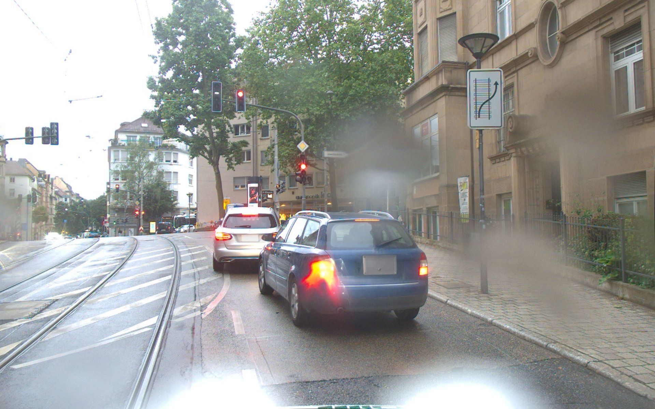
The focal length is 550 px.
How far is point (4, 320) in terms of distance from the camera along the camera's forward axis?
7.66m

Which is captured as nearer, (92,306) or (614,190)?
(92,306)

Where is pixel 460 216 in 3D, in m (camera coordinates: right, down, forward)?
(4.46, 0.51, 19.21)

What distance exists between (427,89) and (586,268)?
38.8 feet

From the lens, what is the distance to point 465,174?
19.3m

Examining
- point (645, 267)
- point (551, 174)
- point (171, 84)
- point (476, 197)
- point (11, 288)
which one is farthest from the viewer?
point (171, 84)

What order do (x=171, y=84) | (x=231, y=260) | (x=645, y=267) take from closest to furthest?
(x=645, y=267) → (x=231, y=260) → (x=171, y=84)

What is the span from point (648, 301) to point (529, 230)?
16.1 feet

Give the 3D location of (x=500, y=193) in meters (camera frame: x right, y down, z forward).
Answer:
(5.43, -0.25, 17.80)

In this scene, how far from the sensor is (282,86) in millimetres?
53185

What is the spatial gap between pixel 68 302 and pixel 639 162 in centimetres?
1161

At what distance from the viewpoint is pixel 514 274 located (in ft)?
38.0

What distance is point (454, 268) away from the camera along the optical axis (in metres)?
12.7

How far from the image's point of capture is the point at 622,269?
30.6ft

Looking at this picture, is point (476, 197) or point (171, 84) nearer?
point (476, 197)

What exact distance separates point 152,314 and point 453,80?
1458 cm

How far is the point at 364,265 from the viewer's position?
6670 mm

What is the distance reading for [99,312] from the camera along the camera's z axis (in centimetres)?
807

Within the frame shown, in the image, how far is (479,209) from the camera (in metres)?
19.2

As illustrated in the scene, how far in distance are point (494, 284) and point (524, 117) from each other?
6988mm

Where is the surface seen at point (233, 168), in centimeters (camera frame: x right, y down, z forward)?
(-978, -308, 5408)

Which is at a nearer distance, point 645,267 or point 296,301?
point 296,301

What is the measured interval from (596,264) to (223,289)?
692cm
